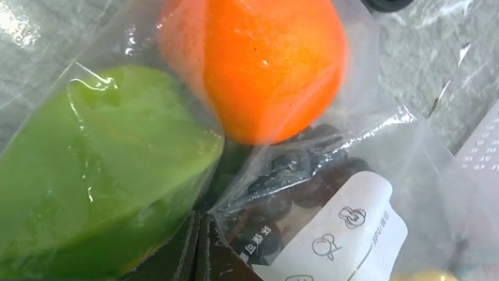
Question: If I exchange the positions of the orange seen at column 252, row 34 and the green fruit seen at column 94, row 184, which way does the green fruit seen at column 94, row 184 travel in this photo, left or right?
Answer: Right

Question: With x set to the orange seen at column 252, row 34's center column, would img[:, :x] contain the green fruit seen at column 94, row 184's center?
Answer: Yes

